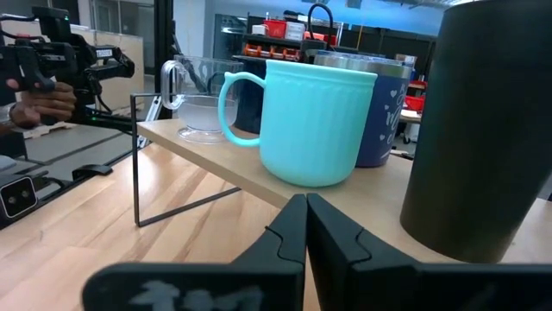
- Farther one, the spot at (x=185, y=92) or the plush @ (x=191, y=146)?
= plush not found
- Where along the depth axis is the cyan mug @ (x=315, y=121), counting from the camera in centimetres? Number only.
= 19.2
